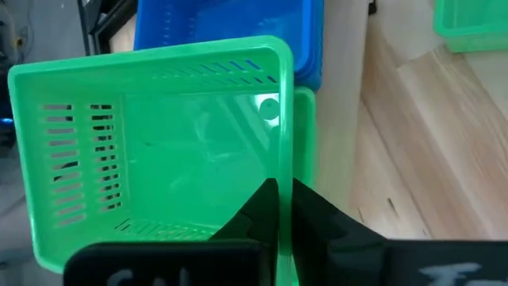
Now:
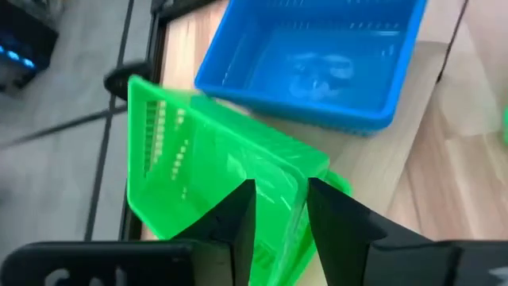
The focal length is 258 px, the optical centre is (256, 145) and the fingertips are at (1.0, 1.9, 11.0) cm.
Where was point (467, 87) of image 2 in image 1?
[403, 9]
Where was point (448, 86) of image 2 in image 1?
[385, 14]
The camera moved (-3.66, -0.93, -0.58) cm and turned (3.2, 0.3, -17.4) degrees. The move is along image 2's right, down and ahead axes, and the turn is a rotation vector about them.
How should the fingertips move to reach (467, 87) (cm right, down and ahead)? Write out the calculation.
Match in image 1: (403, 9)
Lens distortion: small
Without the rotation = (403, 9) rotated by (-3.2, -0.3, 17.4) degrees = (429, 75)
Shift in x = 429 - 467 = -38 px
Pixels from centre = 429 - 256 = 173 px
Depth = (focal length × move right - pixels from centre × move ahead) / shift = (258 × (-3.66) - 173 × (-0.58)) / (-38) = (-944.28 - (-100.34)) / (-38) = -843.94 / (-38) = 22.2 cm
Right of the camera ≈ 18.5 cm
Down from the camera ≈ -5.1 cm
From the fingertips = (right, down, depth) - fingertips = (18.5, -5.1, 22.2) - (1.0, 1.9, 11.0) = (17.5, -7.0, 11.2) cm
Between the fingers? no
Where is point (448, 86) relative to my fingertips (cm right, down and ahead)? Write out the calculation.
Match in image 1: (385, 14)
Lens distortion: small
Without the rotation = (385, 14) rotated by (-3.2, -0.3, 17.4) degrees = (411, 75)
Shift in x = 411 - 448 = -37 px
Pixels from centre = 411 - 256 = 155 px
Depth = (focal length × move right - pixels from centre × move ahead) / shift = (258 × (-3.66) - 155 × (-0.58)) / (-37) = (-944.28 - (-89.9)) / (-37) = -854.38 / (-37) = 23.1 cm
Right of the camera ≈ 17.4 cm
Down from the camera ≈ -5.4 cm
From the fingertips = (right, down, depth) - fingertips = (17.4, -5.4, 23.1) - (1.0, 1.9, 11.0) = (16.4, -7.3, 12.1) cm
Between the fingers? no
